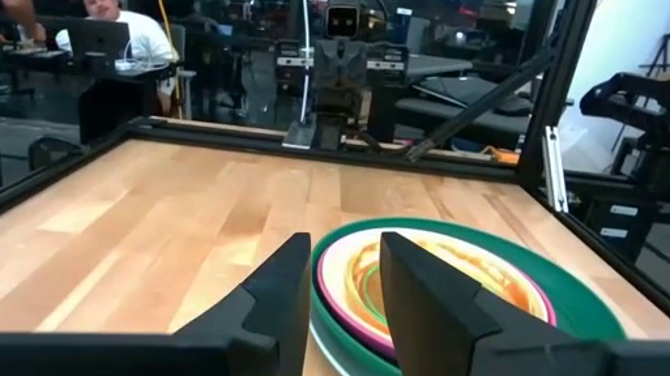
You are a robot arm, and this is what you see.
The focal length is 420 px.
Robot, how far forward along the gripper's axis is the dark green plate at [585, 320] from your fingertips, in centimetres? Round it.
21
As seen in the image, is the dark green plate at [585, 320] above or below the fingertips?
below
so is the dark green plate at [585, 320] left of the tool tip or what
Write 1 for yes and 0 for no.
0
